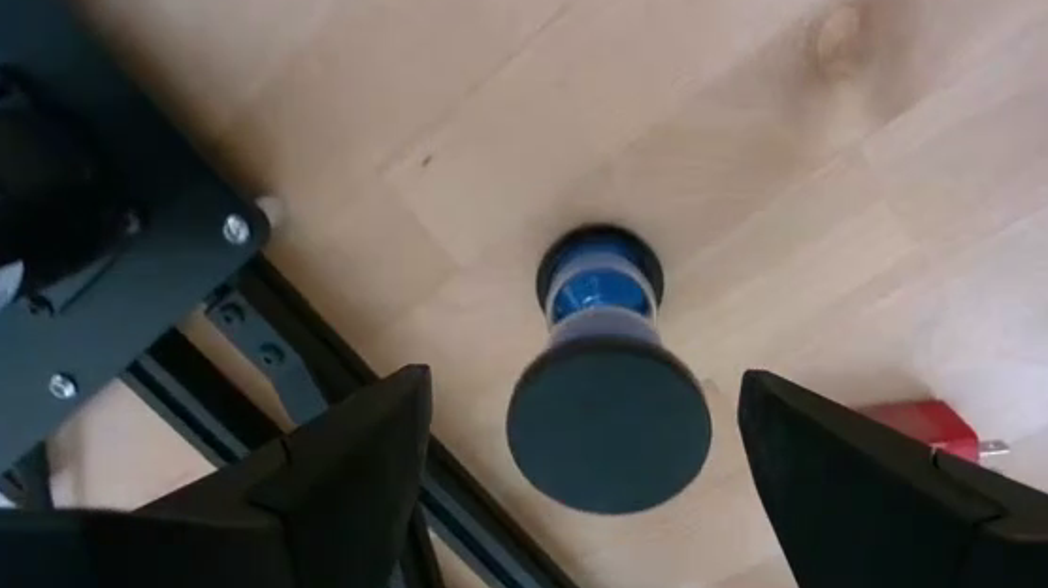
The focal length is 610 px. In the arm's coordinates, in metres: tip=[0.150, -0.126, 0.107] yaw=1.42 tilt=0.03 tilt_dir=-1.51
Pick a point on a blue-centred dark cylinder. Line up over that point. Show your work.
Blue-centred dark cylinder: pixel (605, 394)
Where the gripper would land: (577, 347)
Gap right in the picture ≈ 0.006 m
Gap up in the picture ≈ -0.011 m
Picture right, in the arm's axes = (cos(yaw), sin(yaw)) = (cos(1.42), sin(1.42)) = (0.150, 0.989)
Picture up, in the arm's axes = (-sin(yaw), cos(yaw)) = (-0.989, 0.150)
Move = gap right × picture right + gap up × picture up = 0.006 × (0.150, 0.989) + (-0.011) × (-0.989, 0.150) = (0.012, 0.004) m
Goal = tip + move = (0.150, -0.126) + (0.012, 0.004) = (0.162, -0.122) m
Distance to move = √(0.012² + 0.004²) = 0.013 m
Lined up to begin with (within 0.02 m)? 0.013 < 0.02, so yes
